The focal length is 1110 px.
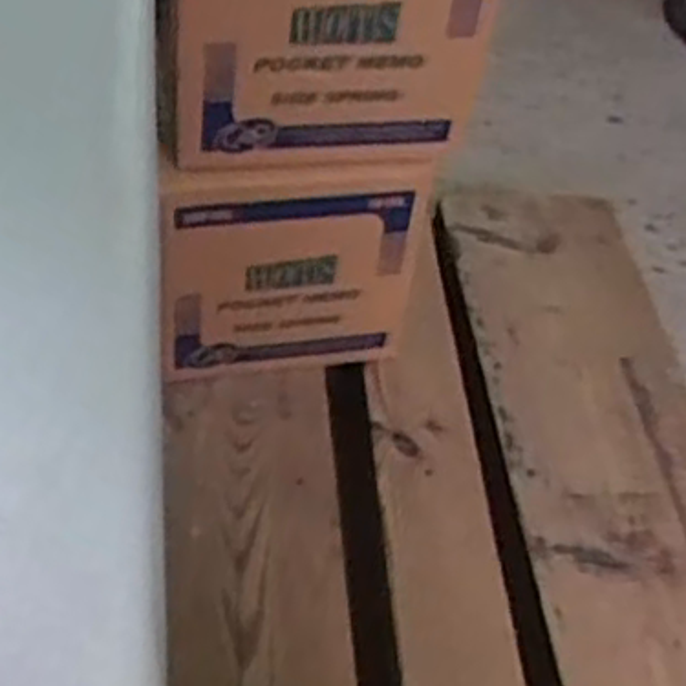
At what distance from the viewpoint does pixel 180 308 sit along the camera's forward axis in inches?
48.09

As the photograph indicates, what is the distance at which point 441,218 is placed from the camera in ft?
5.049

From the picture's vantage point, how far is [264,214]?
115.3cm

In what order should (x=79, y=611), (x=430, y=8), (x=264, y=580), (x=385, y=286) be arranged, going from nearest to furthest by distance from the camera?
(x=79, y=611)
(x=430, y=8)
(x=264, y=580)
(x=385, y=286)

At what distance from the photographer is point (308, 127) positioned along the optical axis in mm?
1105

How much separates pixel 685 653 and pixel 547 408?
12.54 inches

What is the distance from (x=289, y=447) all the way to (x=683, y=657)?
45.8 centimetres

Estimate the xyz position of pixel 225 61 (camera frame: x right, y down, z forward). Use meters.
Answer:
(-0.110, -0.265, 1.039)

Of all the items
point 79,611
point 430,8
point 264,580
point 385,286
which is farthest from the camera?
point 385,286

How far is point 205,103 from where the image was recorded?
1066mm

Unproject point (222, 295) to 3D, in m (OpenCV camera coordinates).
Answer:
(-0.134, -0.053, 1.226)

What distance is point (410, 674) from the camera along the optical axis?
115.0 centimetres

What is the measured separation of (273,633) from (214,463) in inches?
7.76

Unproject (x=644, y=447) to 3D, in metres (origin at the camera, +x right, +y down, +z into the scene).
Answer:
(0.344, 0.119, 1.307)

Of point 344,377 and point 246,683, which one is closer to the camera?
point 246,683

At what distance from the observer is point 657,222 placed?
1899 millimetres

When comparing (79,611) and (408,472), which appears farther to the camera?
(408,472)

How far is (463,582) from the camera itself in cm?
121.5

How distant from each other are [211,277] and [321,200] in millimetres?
144

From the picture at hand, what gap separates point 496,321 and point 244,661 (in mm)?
558

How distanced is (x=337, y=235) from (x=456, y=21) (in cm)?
26.2

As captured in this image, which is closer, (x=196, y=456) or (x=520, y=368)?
(x=196, y=456)

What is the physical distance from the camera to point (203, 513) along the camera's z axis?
1184mm
